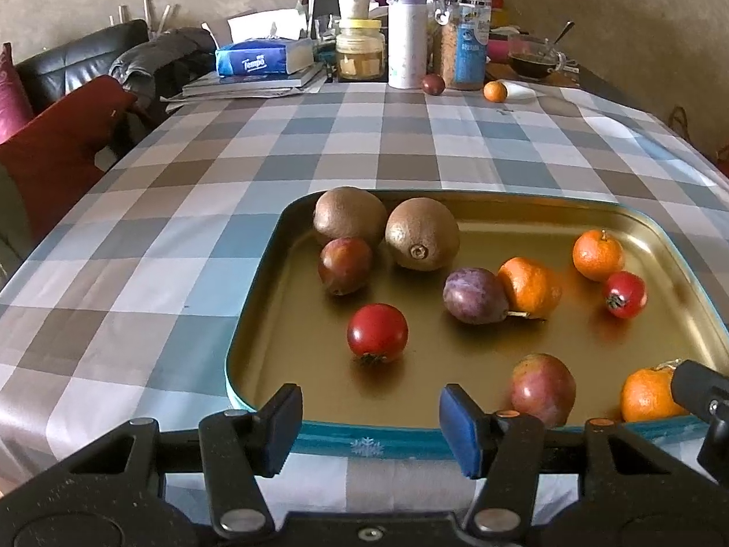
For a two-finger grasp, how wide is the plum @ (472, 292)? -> approximately 3.8 centimeters
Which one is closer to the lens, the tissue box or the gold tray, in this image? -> the gold tray
